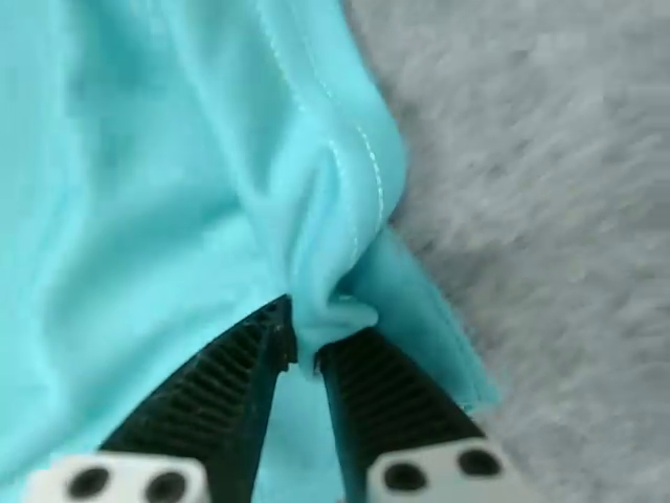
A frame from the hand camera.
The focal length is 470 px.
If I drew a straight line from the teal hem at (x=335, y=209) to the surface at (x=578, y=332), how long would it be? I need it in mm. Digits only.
80
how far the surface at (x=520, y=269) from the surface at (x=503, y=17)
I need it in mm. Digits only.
62
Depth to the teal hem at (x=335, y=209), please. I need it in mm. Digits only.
111
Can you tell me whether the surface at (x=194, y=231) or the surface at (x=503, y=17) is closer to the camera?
surface at (x=503, y=17)
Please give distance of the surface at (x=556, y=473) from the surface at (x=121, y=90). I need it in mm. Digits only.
176
